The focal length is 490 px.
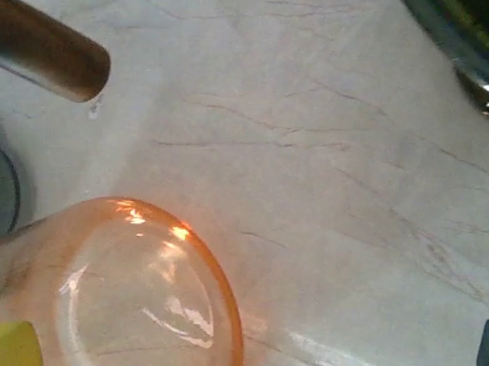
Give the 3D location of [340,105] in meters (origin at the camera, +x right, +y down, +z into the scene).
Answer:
(0.033, -0.027, 0.165)

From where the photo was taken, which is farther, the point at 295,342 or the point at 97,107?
the point at 97,107

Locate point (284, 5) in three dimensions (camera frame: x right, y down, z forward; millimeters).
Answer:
(14, -64, 172)

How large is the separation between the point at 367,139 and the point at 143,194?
9.2 cm

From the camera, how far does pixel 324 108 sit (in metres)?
0.17

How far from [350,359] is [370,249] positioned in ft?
0.13

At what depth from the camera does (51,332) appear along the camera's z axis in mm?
215

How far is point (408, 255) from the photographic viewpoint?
15.8 centimetres

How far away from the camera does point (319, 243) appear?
0.559ft

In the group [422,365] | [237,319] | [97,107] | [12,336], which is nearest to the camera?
[12,336]

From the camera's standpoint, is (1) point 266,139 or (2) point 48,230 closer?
(1) point 266,139

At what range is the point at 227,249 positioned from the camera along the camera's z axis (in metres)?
0.18

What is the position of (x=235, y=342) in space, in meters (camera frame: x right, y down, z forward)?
(-0.003, 0.059, 0.184)

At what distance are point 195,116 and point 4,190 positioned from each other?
0.10 m

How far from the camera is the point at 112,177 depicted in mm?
206

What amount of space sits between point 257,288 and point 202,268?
0.074 ft

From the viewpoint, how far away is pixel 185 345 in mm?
194

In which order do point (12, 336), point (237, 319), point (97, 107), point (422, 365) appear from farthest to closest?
point (97, 107) → point (237, 319) → point (422, 365) → point (12, 336)

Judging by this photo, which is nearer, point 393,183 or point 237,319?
point 393,183

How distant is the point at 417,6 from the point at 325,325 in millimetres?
122

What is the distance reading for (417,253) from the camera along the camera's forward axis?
15.7 centimetres

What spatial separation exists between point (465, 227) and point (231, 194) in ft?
0.27

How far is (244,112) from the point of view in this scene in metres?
0.18
